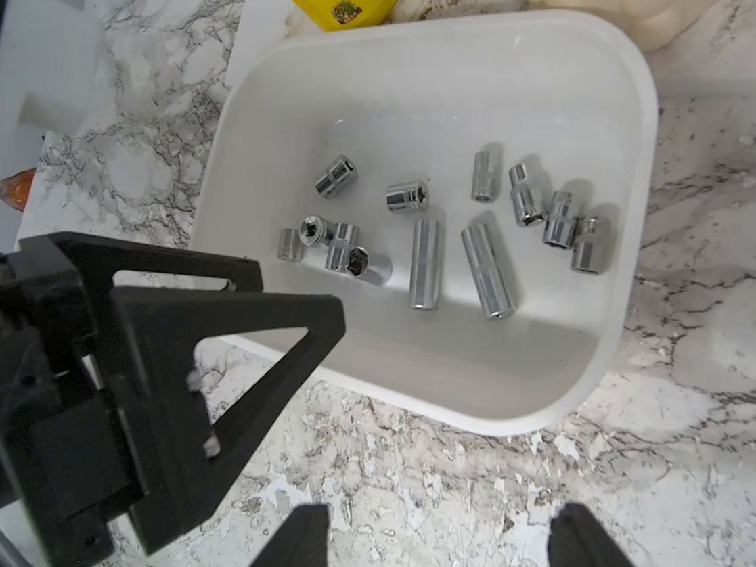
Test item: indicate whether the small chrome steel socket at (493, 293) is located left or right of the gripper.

Easy: right.

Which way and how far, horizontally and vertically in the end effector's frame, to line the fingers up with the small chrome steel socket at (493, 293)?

Go 3.5cm right and 2.8cm down.

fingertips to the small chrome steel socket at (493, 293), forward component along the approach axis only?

The small chrome steel socket at (493, 293): 15.1cm.

